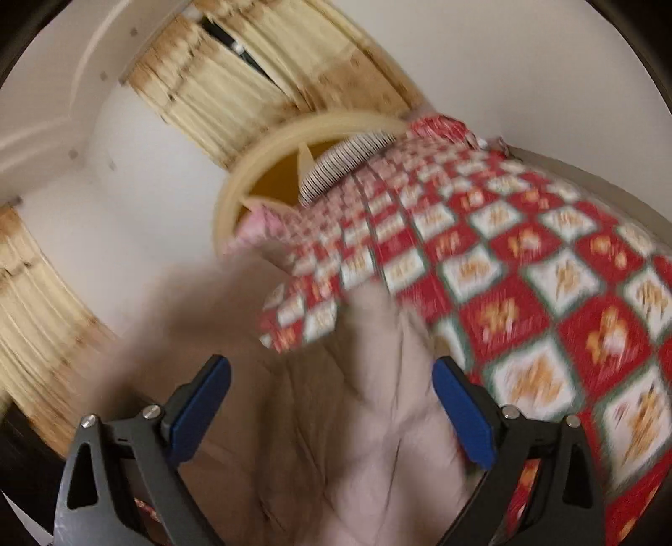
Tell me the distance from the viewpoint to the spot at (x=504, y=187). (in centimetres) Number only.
40
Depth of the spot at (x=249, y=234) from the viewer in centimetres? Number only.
149
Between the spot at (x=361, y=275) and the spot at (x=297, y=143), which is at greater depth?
spot at (x=297, y=143)
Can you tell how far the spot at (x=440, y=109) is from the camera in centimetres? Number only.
132
